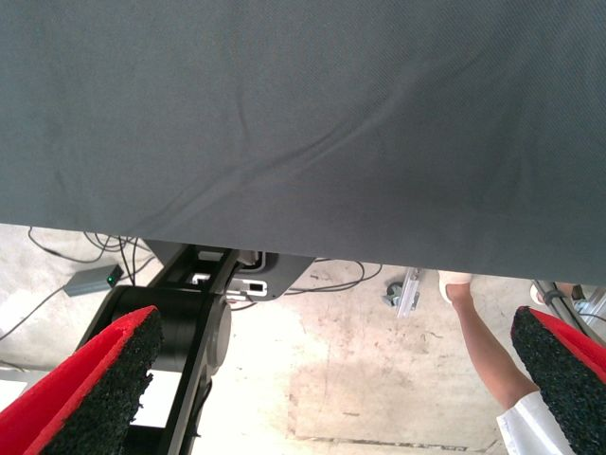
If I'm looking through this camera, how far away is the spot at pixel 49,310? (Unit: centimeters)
171.9 cm
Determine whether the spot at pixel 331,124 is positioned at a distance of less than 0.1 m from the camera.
no
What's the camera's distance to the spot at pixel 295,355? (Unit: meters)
1.856 m
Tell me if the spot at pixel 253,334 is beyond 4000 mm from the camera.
no
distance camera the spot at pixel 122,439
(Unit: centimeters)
7.9 cm
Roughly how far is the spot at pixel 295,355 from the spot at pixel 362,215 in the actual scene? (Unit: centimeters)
174.0 cm
